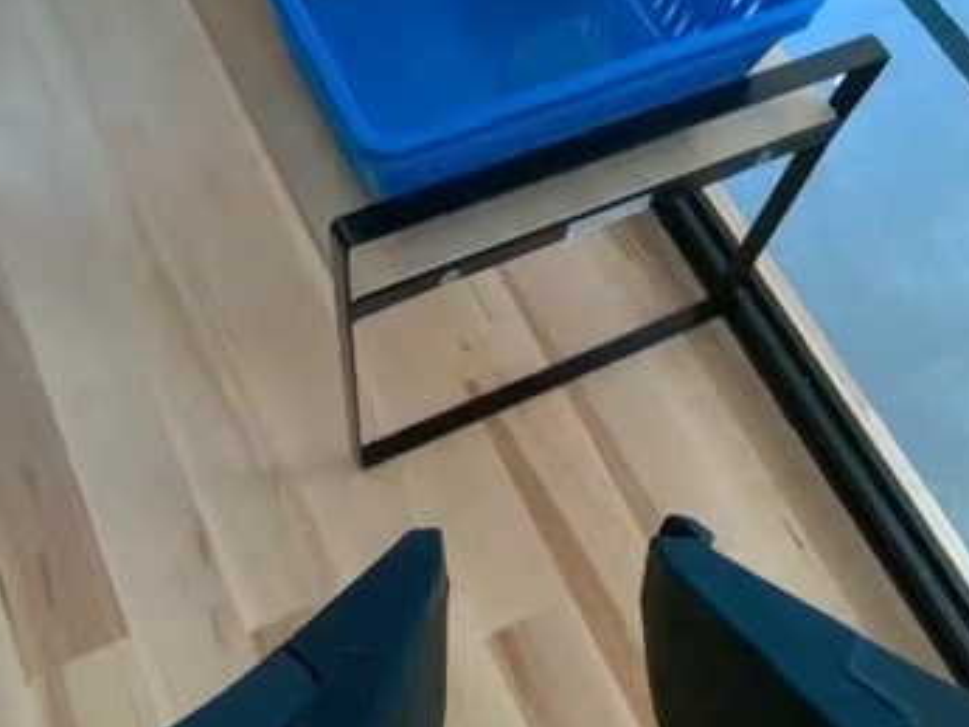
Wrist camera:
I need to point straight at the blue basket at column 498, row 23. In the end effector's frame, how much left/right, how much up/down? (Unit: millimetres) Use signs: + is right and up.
-1, 71
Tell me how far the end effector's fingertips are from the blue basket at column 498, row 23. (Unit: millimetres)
270
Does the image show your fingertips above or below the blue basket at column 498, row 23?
below
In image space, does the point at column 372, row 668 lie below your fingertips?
yes
